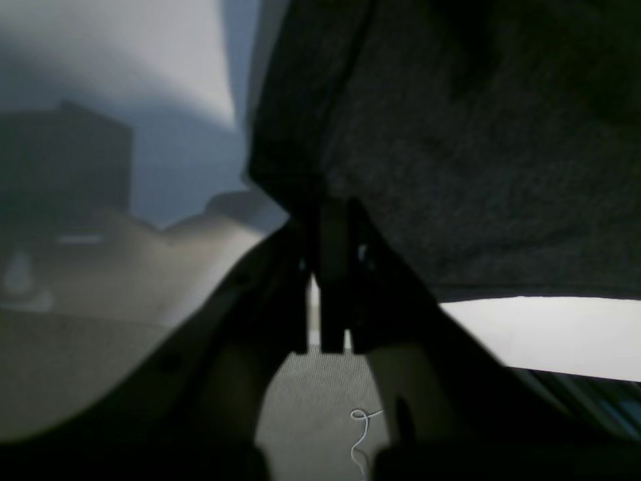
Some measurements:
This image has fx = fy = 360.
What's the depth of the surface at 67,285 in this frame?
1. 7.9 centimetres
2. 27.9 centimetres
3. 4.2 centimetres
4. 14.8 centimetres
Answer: 4
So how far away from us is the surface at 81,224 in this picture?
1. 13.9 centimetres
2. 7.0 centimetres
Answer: 1
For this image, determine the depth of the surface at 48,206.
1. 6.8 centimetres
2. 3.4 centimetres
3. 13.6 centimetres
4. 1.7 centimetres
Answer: 3
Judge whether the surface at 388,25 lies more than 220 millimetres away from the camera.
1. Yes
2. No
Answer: 2
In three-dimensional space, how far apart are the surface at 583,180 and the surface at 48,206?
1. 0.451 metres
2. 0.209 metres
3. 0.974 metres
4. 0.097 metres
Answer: 2
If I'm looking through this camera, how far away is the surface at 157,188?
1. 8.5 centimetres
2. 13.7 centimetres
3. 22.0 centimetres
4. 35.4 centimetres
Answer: 2
